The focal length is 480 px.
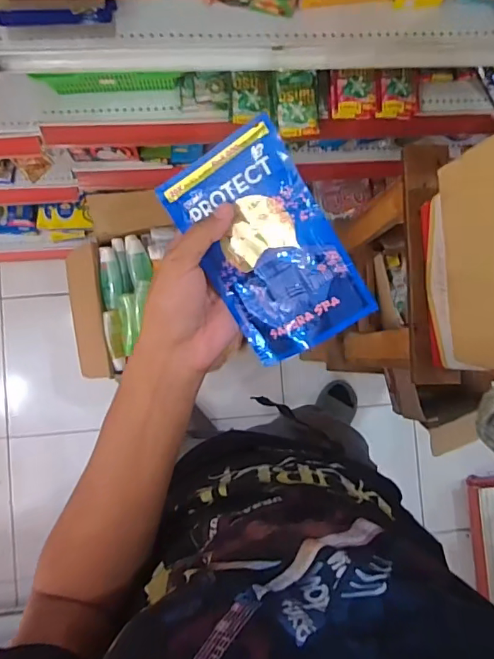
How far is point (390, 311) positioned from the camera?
96.1 cm

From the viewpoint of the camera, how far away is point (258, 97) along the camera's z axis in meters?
0.78

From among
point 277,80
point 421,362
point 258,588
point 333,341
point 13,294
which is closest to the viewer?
point 258,588

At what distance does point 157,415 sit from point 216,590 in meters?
0.12

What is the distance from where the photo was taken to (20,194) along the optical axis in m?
1.21

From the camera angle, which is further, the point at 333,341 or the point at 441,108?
the point at 333,341

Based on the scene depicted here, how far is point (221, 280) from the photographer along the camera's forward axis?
0.37 meters

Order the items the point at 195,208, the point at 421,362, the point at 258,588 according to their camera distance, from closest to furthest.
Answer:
1. the point at 258,588
2. the point at 195,208
3. the point at 421,362

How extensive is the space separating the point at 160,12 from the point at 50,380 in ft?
3.72

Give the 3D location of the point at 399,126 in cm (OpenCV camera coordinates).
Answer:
(30.4, -40.7, 96.7)

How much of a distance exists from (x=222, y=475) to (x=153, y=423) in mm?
115

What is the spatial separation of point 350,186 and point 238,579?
4.080 ft

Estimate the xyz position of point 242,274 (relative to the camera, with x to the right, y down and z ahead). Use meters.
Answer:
(-0.004, -0.041, 0.360)

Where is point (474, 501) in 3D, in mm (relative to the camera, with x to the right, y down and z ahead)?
(658, 497, 1400)

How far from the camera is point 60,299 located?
1463 millimetres

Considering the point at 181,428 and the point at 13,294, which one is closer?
the point at 181,428

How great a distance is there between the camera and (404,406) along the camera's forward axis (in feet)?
3.15

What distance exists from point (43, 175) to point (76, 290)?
26.5 cm

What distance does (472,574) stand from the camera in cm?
140.7

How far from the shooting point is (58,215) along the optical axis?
1.22 metres

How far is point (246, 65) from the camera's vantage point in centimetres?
66.4

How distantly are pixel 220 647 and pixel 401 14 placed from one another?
2.423 ft

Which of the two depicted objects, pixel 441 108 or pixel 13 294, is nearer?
pixel 441 108
